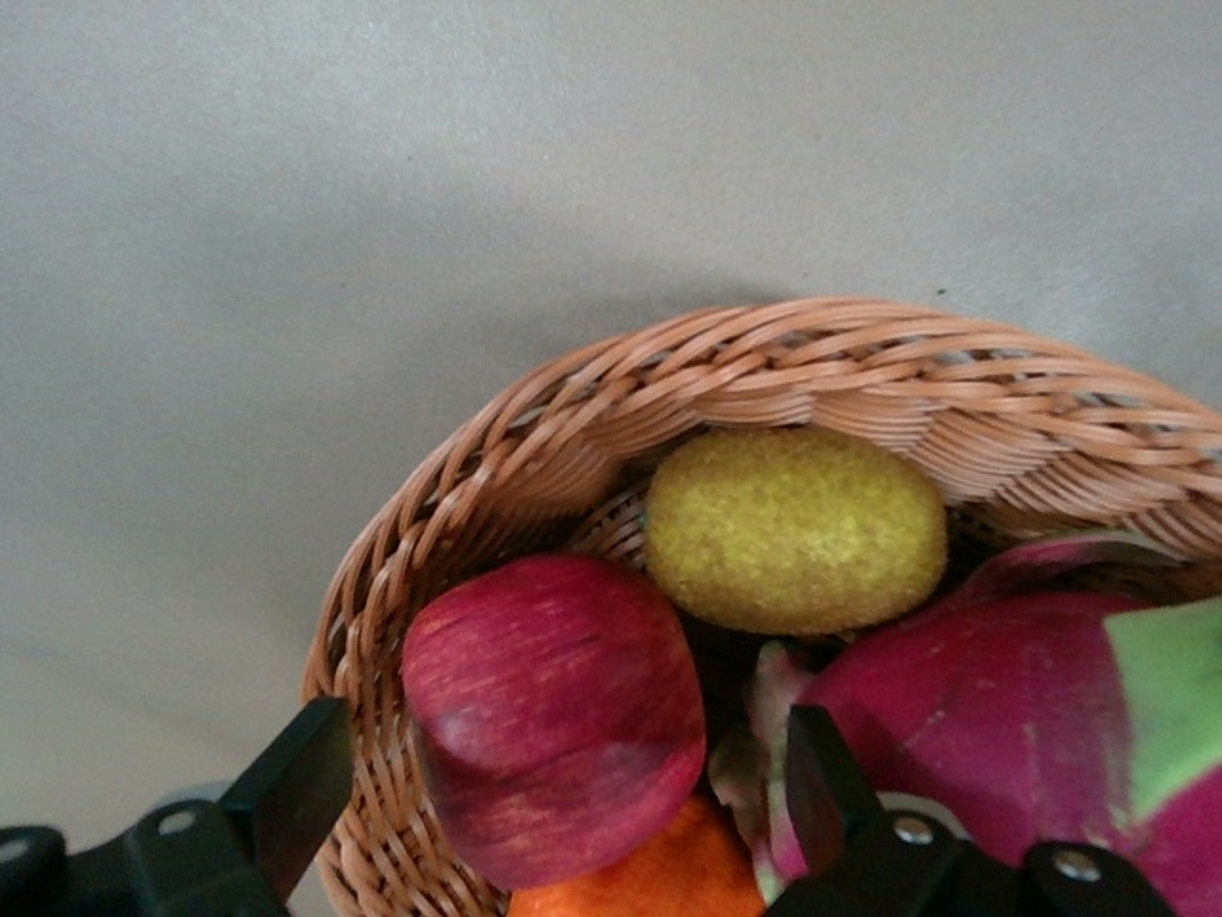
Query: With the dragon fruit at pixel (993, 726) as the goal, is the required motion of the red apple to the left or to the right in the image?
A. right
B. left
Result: A. right
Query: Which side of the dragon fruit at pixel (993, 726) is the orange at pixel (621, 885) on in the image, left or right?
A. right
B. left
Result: B. left
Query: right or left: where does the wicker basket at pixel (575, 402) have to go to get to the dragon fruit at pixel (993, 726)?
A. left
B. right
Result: B. right
